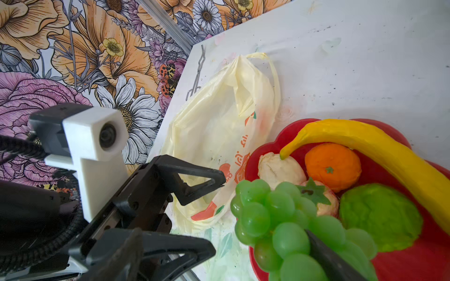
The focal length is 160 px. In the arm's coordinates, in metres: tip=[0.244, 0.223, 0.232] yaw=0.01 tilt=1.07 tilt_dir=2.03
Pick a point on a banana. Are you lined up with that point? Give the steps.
Banana: pixel (357, 135)
Where the gripper would land if lowered straight down: (305, 231)
Error right in the image ≈ 0.095 m
Error up in the image ≈ 0.100 m
Image right, in the arm's axes = (cos(yaw), sin(yaw)) = (cos(0.01), sin(0.01)) = (1.000, 0.010)
Image up, in the arm's axes = (-sin(yaw), cos(yaw)) = (-0.010, 1.000)
Move = error right × image right + error up × image up = 0.095 × (1.000, 0.010) + 0.100 × (-0.010, 1.000) = (0.094, 0.101) m
Goal = tip + move = (0.244, 0.223) + (0.094, 0.101) = (0.338, 0.324) m
Distance to move = √(0.094² + 0.101²) = 0.138 m
Lined up (within 0.02 m)? 0.138 ≥ 0.02, so no
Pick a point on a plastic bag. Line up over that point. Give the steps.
Plastic bag: pixel (221, 126)
Where the gripper would land if lowered straight down: (305, 231)
Error right in the image ≈ -0.168 m
Error up in the image ≈ 0.253 m
Image right, in the arm's axes = (cos(yaw), sin(yaw)) = (cos(0.01), sin(0.01)) = (1.000, 0.010)
Image up, in the arm's axes = (-sin(yaw), cos(yaw)) = (-0.010, 1.000)
Move = error right × image right + error up × image up = -0.168 × (1.000, 0.010) + 0.253 × (-0.010, 1.000) = (-0.171, 0.251) m
Goal = tip + move = (0.244, 0.223) + (-0.171, 0.251) = (0.073, 0.474) m
Distance to move = √((-0.171)² + 0.251²) = 0.304 m
Lined up before the move (within 0.02 m)? 0.304 ≥ 0.02, so no
